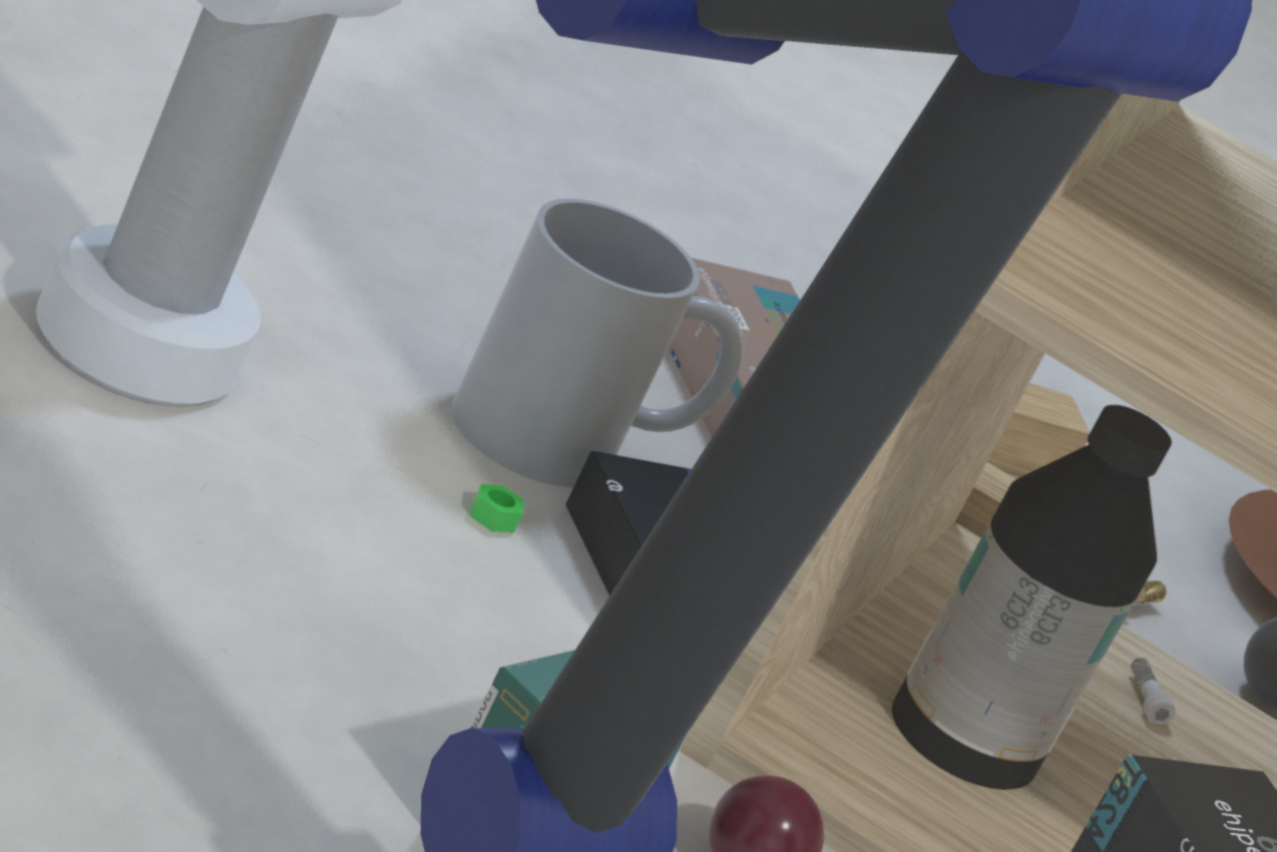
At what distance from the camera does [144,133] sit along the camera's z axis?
1.70m

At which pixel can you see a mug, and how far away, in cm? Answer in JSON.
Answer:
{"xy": [586, 343], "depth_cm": 154.3}

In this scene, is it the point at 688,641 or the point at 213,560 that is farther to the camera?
the point at 213,560

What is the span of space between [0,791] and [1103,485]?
44.8cm

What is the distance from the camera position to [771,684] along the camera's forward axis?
1.47 metres

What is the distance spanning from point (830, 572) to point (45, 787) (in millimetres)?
336

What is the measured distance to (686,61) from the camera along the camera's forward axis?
2.04 metres

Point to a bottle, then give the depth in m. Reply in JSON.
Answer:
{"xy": [1037, 608], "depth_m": 1.447}

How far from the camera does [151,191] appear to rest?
4.849 feet

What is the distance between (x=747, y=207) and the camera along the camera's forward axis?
1904 millimetres

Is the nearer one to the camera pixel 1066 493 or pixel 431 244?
pixel 1066 493

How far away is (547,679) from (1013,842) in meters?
0.25

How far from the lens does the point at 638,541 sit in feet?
4.93

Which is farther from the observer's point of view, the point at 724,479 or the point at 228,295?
the point at 228,295

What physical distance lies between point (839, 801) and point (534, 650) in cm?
13.4

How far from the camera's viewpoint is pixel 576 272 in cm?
153.2

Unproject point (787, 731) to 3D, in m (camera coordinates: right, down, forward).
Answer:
(0.058, 0.120, 1.461)

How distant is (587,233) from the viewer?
5.235 feet

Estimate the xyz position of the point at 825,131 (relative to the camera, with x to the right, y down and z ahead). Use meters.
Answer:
(0.102, -0.161, 2.033)
